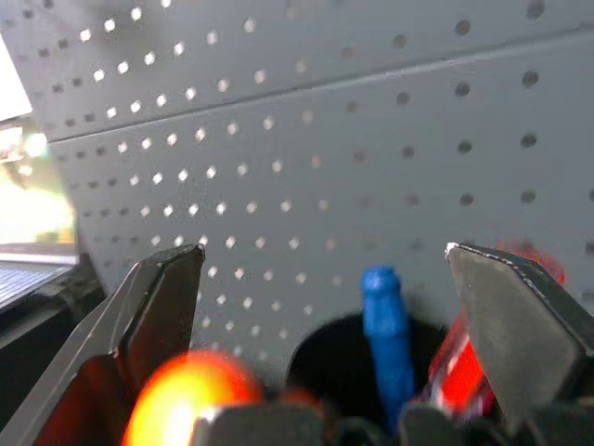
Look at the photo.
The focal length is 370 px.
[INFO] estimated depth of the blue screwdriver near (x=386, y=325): 167 mm
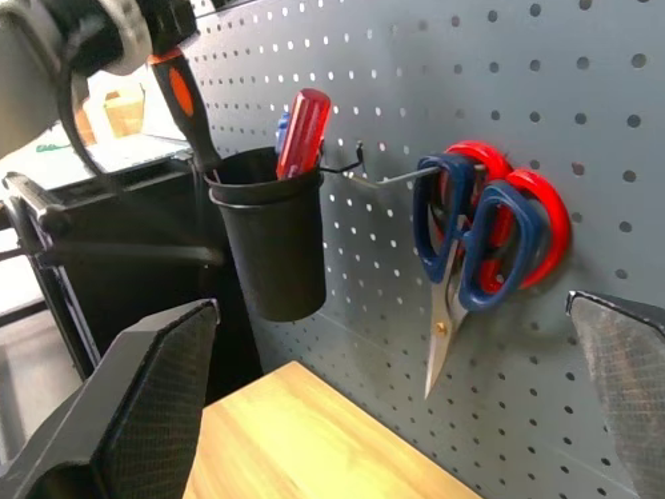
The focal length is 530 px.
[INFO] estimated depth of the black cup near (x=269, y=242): 370 mm
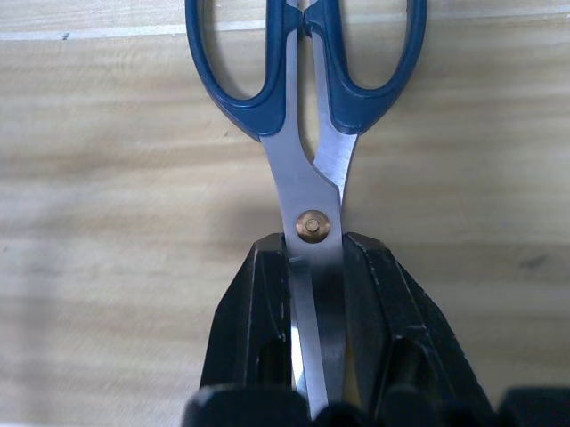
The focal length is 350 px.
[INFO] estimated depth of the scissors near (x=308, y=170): 105 mm
